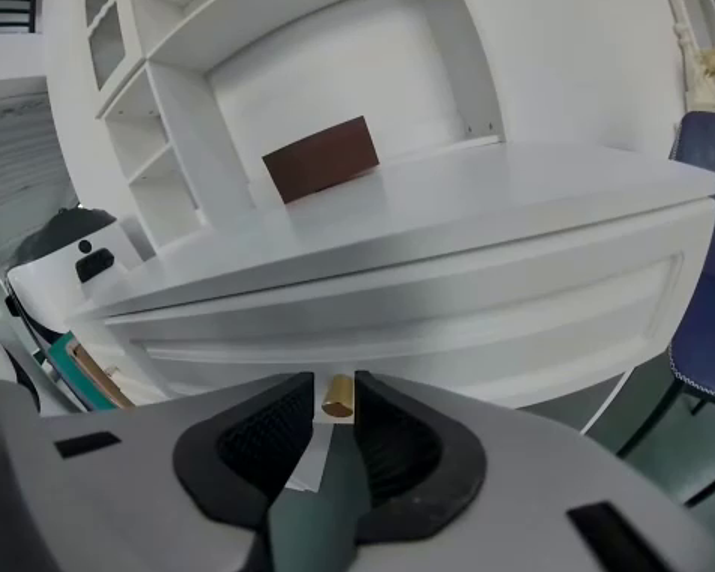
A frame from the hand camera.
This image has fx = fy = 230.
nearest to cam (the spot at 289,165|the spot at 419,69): the spot at 289,165
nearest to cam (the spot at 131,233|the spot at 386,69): the spot at 386,69
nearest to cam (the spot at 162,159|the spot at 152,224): the spot at 162,159
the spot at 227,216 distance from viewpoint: 541 millimetres
